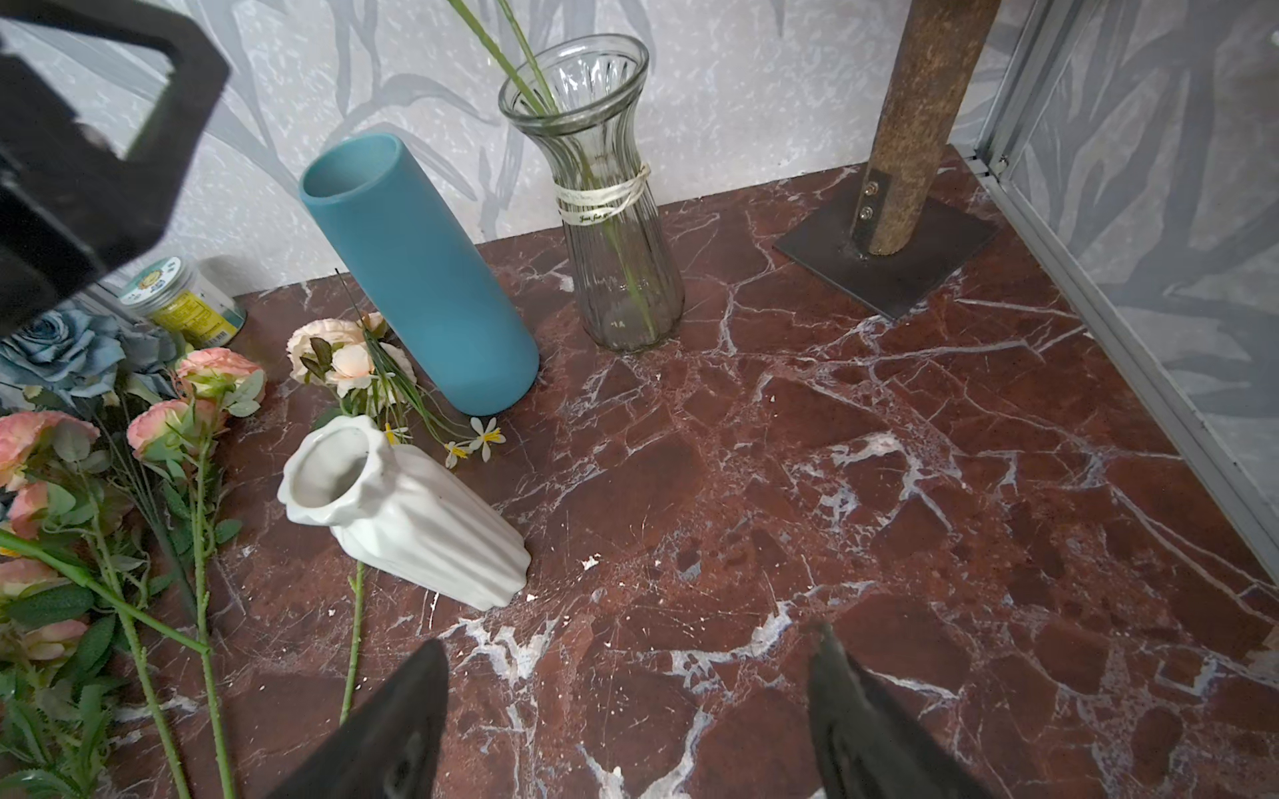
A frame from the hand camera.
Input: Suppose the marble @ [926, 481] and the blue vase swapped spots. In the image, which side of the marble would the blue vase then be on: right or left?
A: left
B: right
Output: B
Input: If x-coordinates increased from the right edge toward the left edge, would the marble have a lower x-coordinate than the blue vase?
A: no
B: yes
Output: B
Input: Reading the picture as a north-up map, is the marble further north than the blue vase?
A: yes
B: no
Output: B
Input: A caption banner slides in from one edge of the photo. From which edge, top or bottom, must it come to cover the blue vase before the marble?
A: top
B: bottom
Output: A
